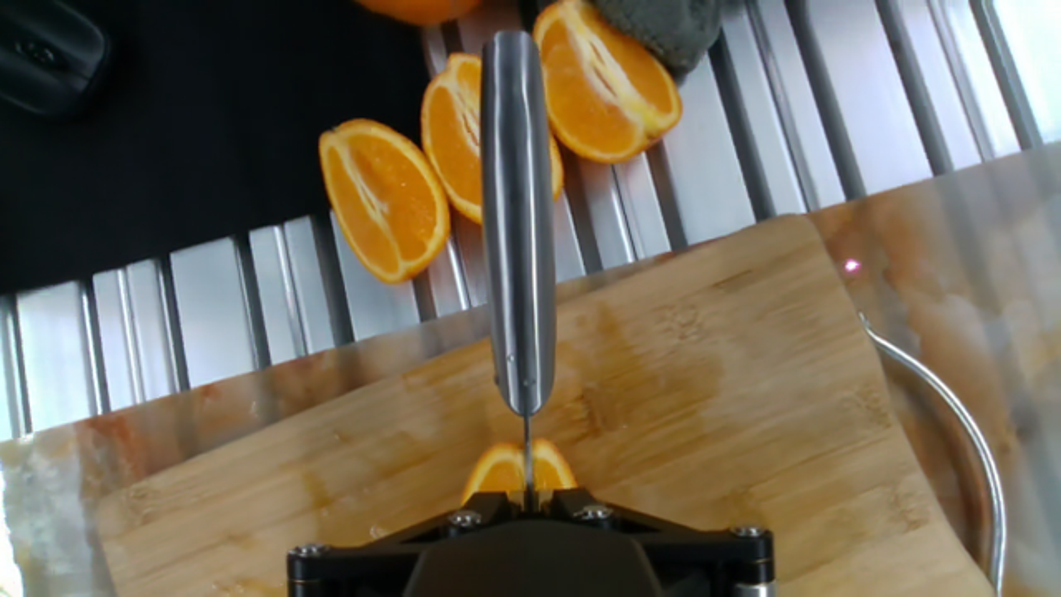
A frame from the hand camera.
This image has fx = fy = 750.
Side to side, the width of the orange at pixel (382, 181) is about 1.9 in.
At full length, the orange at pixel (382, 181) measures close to 2.9 in.
